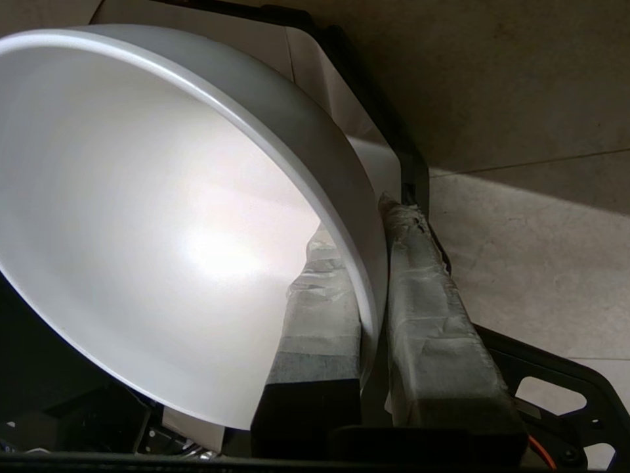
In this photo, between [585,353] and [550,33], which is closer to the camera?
[550,33]

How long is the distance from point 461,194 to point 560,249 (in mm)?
160

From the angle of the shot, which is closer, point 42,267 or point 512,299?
point 42,267

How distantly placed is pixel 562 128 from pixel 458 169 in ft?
0.46

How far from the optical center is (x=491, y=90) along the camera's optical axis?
1.752 feet

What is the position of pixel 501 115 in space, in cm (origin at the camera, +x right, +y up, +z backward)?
(24.5, 16.0, -54.1)

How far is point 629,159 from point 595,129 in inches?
2.27

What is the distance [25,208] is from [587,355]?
733mm

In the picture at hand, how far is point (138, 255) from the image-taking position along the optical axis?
18.8 cm

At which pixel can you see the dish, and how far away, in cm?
[130,217], 18.2 cm

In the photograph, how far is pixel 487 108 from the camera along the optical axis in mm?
545

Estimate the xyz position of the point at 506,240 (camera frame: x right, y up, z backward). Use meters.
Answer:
(0.283, -0.006, -0.608)

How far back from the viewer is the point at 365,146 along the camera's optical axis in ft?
1.30

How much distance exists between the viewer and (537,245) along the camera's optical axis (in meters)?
0.59

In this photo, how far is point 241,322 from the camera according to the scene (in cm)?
19.2

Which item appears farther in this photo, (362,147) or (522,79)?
(522,79)

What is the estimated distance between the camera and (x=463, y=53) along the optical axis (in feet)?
1.74

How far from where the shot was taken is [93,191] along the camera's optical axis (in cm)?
17.2
